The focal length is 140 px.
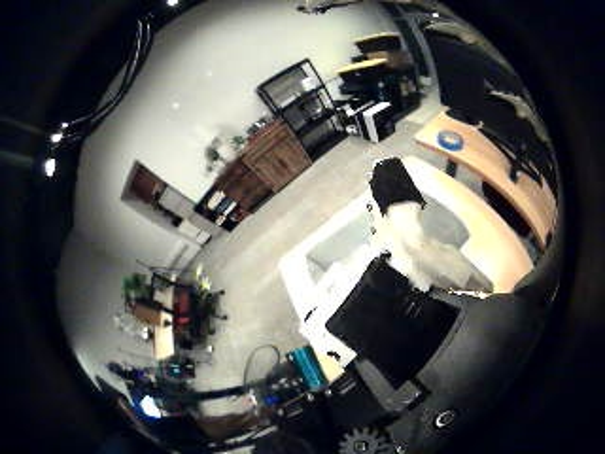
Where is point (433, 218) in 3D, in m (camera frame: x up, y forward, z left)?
(0.013, 0.282, -0.336)

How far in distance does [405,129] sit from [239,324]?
137.58 inches

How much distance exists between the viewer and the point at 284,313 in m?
1.226

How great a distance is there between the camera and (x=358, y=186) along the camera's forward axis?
1548 mm

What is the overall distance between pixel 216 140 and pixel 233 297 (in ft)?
7.116

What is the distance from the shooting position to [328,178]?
6.149 ft

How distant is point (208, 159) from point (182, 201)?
0.886 m

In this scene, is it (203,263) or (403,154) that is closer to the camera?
(403,154)

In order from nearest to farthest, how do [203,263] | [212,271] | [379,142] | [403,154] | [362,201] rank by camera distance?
1. [362,201]
2. [403,154]
3. [379,142]
4. [212,271]
5. [203,263]

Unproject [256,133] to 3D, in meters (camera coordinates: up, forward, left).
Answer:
(1.278, 1.759, 0.657)

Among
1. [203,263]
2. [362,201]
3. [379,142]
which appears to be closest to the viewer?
[362,201]

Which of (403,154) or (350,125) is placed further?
(350,125)

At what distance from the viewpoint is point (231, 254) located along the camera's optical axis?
7.038 ft

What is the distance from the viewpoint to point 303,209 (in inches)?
71.63

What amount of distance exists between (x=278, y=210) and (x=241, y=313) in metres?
1.457

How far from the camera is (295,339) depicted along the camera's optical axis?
3.391 ft

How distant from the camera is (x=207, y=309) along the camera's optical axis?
1757 millimetres

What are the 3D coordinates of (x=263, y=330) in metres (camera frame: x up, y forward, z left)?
(-1.090, 1.218, 0.397)

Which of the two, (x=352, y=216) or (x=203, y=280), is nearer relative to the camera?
(x=352, y=216)

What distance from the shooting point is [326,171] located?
1.976 metres

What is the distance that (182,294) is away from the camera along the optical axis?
1.443 meters

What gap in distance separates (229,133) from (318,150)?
1.442m

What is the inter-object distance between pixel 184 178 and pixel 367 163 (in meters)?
2.662
